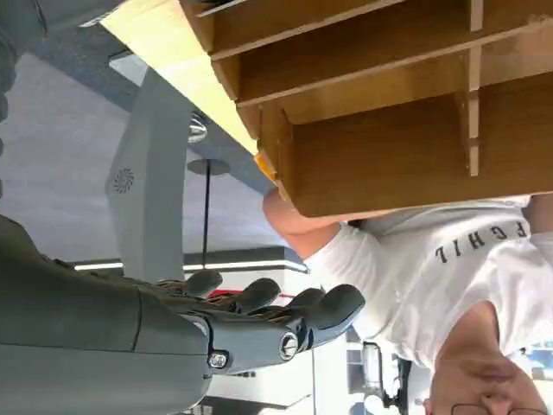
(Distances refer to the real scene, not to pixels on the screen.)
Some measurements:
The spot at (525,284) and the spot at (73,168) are one hundred one inches apart.
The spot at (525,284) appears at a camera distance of twenty-nine inches.
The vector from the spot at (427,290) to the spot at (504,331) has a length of seven inches.
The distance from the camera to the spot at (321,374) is two hundred twenty-six inches.
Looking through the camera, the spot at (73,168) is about ninety-seven inches away.
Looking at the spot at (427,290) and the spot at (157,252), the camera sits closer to the spot at (427,290).
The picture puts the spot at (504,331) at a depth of twenty-nine inches.
